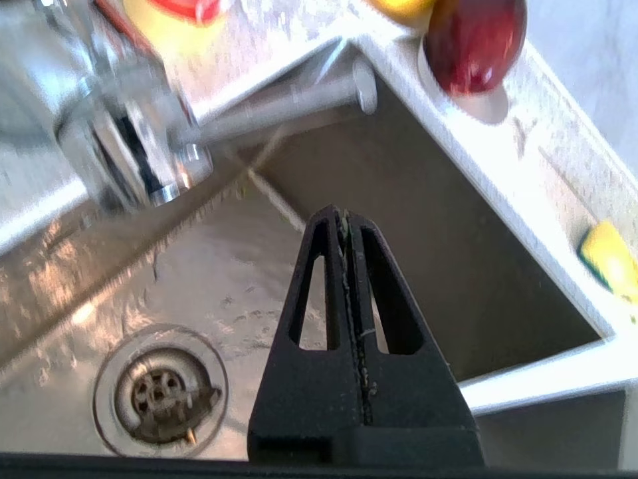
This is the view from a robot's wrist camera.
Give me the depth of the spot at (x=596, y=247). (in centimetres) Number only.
39.4

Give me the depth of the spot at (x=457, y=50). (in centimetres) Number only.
33.4

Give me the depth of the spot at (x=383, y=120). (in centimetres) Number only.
38.3

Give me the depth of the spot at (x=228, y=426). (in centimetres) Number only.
41.7

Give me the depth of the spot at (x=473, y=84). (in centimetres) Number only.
34.6

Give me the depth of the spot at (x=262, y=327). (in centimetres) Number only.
46.5

